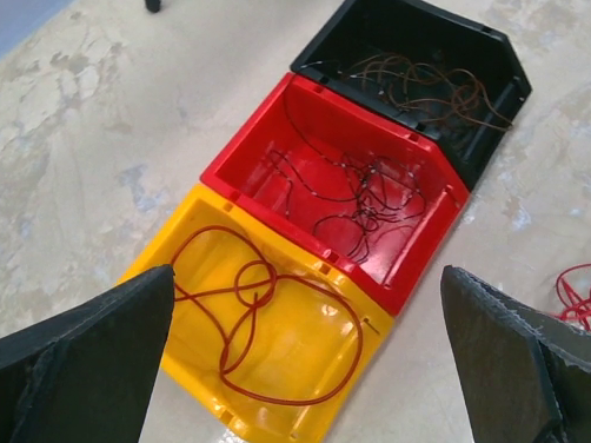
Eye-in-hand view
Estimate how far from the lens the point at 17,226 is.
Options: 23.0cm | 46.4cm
46.4cm
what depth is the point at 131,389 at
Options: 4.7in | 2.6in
4.7in
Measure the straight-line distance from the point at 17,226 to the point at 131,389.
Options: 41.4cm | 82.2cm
41.4cm
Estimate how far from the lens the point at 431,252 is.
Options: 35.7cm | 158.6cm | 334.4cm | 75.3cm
35.7cm
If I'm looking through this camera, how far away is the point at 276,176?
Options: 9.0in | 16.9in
16.9in
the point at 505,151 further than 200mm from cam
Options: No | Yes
Yes
